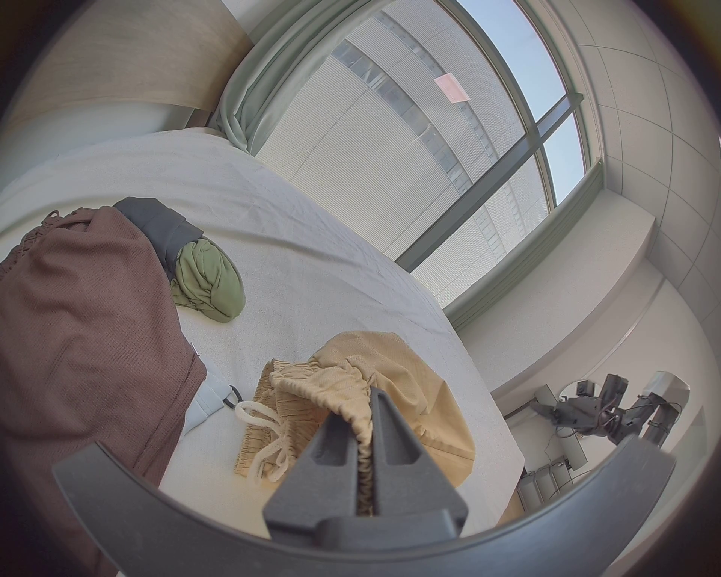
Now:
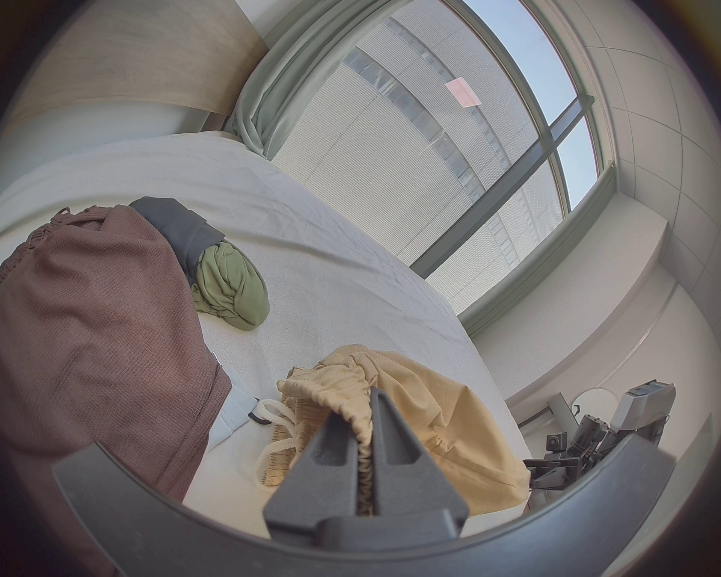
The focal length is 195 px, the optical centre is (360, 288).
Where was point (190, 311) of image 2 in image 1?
[168, 304]
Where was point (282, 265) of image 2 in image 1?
[260, 260]
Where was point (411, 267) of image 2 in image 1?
[397, 261]
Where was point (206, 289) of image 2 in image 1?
[184, 284]
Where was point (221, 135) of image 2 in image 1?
[205, 131]
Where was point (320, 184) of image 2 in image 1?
[305, 179]
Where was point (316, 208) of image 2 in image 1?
[298, 203]
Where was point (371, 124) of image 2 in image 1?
[356, 118]
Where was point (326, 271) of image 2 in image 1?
[305, 265]
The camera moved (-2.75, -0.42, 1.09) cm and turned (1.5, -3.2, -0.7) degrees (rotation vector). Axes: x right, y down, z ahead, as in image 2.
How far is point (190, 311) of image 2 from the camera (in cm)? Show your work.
Same point in image 1: (168, 304)
Lens distortion: too large to triangulate
Estimated depth ≈ 16.1 cm
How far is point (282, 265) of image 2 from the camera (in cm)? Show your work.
Same point in image 1: (260, 260)
Lens distortion: small
Corrected for the turn = (260, 260) rotated by (-1.5, 3.2, 0.7) degrees = (274, 265)
Disparity in x = 274 - 282 = -8 px, too small to triangulate
Estimated depth ≈ 37.8 cm
